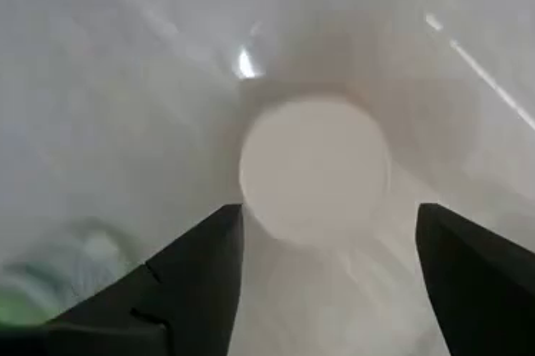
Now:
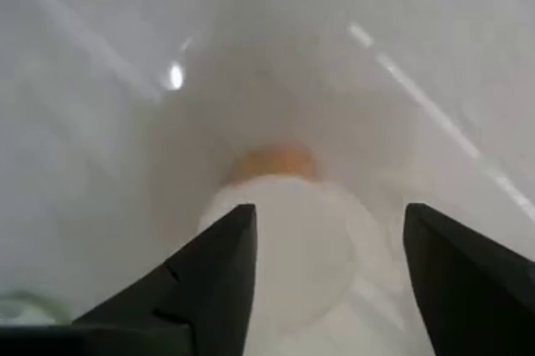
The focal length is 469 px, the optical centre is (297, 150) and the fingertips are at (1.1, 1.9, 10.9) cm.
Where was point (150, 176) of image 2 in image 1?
[217, 141]
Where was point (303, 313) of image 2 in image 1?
[340, 243]
